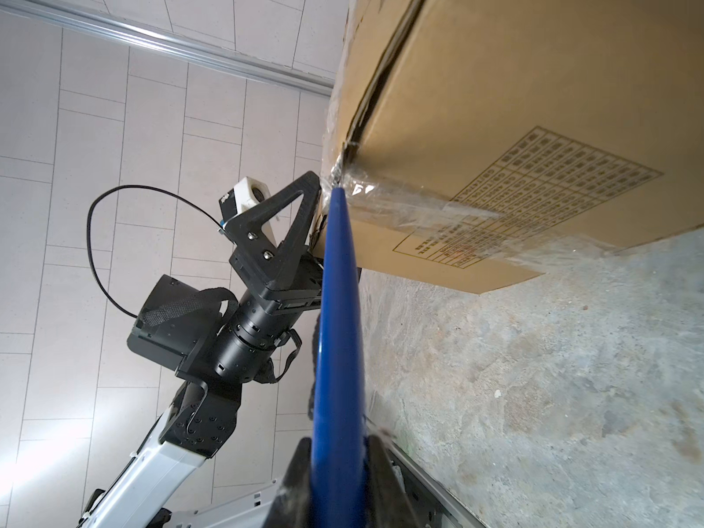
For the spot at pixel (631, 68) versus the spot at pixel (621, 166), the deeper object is the spot at pixel (621, 166).
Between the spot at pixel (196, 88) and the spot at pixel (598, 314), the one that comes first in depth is the spot at pixel (598, 314).
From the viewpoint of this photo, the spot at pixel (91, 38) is 64 centimetres away.
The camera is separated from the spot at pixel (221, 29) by 66 centimetres.
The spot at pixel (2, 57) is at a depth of 59 centimetres.
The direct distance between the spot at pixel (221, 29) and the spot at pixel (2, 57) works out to 44 centimetres.
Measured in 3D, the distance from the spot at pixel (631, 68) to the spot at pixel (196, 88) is 83 centimetres.
